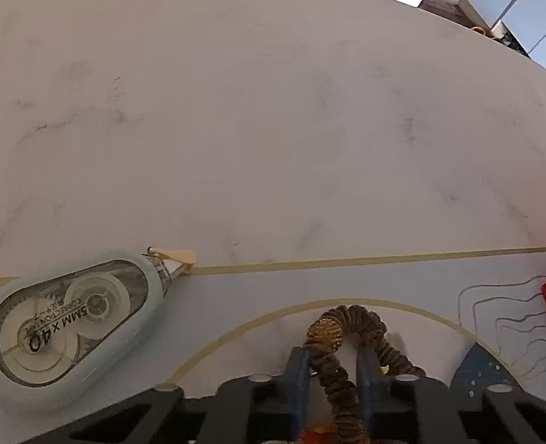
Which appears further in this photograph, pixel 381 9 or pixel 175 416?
pixel 381 9

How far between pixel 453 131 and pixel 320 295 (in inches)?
7.35

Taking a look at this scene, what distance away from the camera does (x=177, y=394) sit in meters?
0.092

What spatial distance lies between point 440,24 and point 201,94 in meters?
0.302

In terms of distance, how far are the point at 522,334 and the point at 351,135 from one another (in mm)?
165

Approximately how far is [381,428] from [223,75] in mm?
225

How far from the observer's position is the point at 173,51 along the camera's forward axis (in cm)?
25.4

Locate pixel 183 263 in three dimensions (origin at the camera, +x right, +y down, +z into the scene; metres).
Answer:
(-0.038, 0.017, 0.176)

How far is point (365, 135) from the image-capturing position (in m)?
0.265

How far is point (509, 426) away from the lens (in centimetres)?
6.7

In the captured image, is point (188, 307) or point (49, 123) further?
point (49, 123)

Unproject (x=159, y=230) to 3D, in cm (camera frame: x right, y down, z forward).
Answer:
(-5.2, 0.3, 19.2)

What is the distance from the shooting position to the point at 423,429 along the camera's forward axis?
0.232 feet

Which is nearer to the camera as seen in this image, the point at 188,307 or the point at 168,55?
the point at 188,307

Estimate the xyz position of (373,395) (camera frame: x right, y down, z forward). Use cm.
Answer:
(2.4, 4.2, 9.6)

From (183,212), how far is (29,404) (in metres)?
0.110

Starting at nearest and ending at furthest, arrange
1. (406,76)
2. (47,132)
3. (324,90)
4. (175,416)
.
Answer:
(175,416) < (47,132) < (324,90) < (406,76)

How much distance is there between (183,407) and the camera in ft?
0.293

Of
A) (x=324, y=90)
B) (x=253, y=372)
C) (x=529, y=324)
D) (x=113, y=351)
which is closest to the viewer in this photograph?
(x=113, y=351)

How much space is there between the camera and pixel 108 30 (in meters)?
0.250

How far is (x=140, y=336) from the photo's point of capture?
0.157m

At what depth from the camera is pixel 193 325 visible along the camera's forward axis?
0.174 m

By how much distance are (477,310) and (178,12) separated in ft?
0.918
